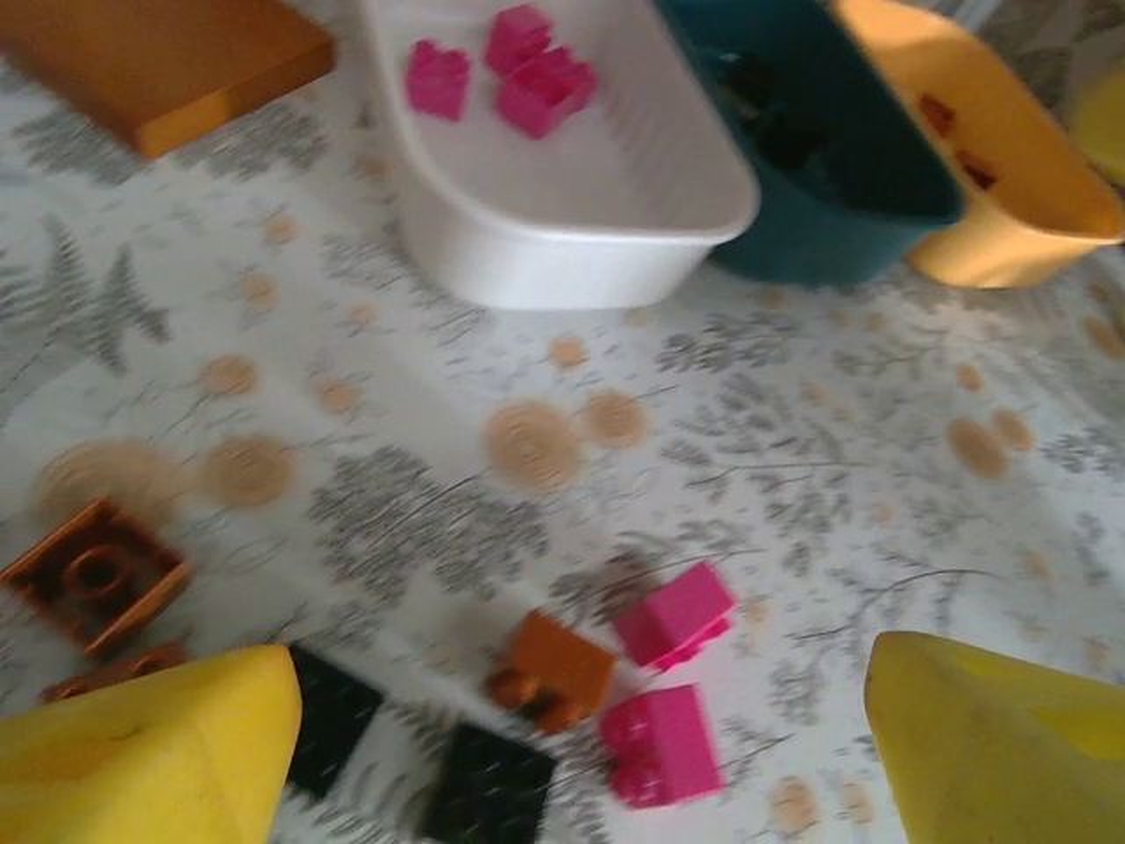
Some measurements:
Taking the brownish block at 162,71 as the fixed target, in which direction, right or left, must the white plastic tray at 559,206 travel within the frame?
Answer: left
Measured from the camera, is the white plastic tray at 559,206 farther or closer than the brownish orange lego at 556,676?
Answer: farther
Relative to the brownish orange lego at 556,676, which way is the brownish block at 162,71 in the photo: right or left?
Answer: left
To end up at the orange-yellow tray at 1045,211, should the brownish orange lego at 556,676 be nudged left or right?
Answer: right
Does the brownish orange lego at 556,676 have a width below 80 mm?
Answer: yes
